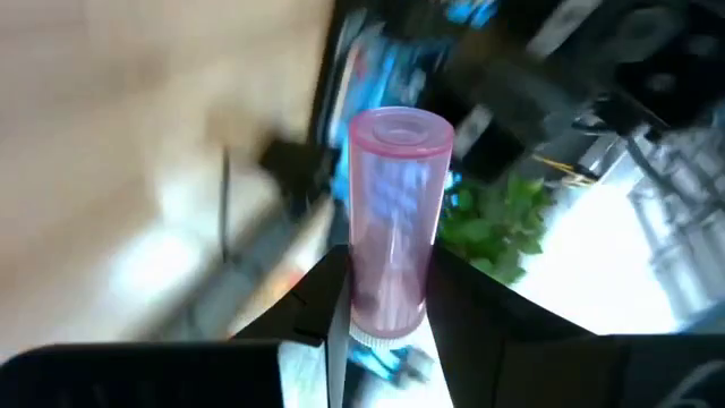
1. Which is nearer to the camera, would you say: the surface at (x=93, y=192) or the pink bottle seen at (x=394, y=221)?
The pink bottle seen at (x=394, y=221).
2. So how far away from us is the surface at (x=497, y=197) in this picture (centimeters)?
Approximately 45.9 cm.
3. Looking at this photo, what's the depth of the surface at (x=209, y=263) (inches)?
Approximately 20.9 in.
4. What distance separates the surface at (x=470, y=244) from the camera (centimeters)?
Approximately 45.9 cm.
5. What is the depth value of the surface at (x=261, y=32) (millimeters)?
Approximately 415 mm.
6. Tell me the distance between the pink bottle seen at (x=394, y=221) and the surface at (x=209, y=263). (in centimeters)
Approximately 50.6 cm.
